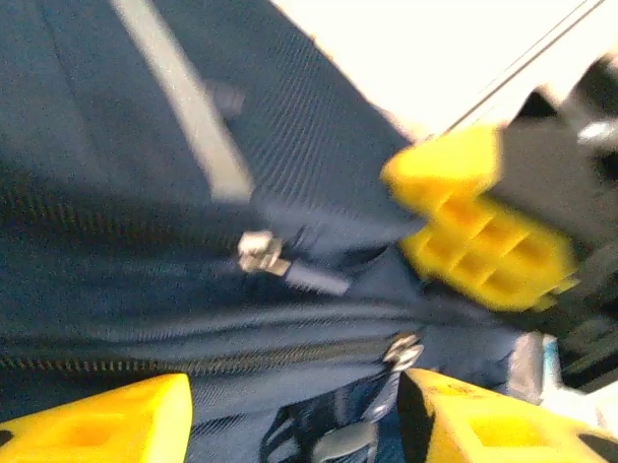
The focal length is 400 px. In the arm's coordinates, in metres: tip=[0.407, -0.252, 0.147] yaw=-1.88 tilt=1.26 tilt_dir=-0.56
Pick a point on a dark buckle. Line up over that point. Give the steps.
Dark buckle: at (338, 452)
Going straight down, the gripper lands at: (234, 423)
Offset right in the image ≈ 0.045 m
Offset up in the image ≈ 0.001 m
Image right, in the arm's axes = (cos(yaw), sin(yaw)) = (cos(-1.88), sin(-1.88)) = (-0.304, -0.953)
Image up, in the arm's axes = (-sin(yaw), cos(yaw)) = (0.953, -0.304)
Move = offset right × image right + offset up × image up = 0.045 × (-0.304, -0.953) + 0.001 × (0.953, -0.304) = (-0.013, -0.043) m
Goal = tip + move = (0.407, -0.252) + (-0.013, -0.043) = (0.394, -0.295) m
Distance to move = √((-0.013)² + (-0.043)²) = 0.045 m
Lined up before the move (within 0.02 m)? 0.045 ≥ 0.02, so no
